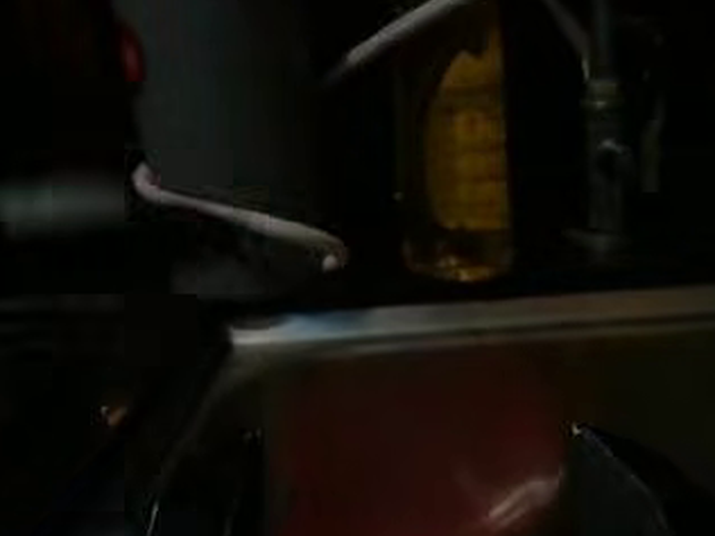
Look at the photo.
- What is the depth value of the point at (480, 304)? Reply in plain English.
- Looking through the camera, the point at (480, 304) is about 57.1 cm away.
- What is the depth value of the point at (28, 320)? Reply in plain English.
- Looking through the camera, the point at (28, 320) is about 58.1 cm away.
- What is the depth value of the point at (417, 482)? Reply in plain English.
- Looking through the camera, the point at (417, 482) is about 55.9 cm away.
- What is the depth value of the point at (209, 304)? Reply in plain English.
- Looking through the camera, the point at (209, 304) is about 58.3 cm away.
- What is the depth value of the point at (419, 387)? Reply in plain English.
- Looking through the camera, the point at (419, 387) is about 55.4 cm away.
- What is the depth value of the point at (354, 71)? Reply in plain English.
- Looking through the camera, the point at (354, 71) is about 58.1 cm away.
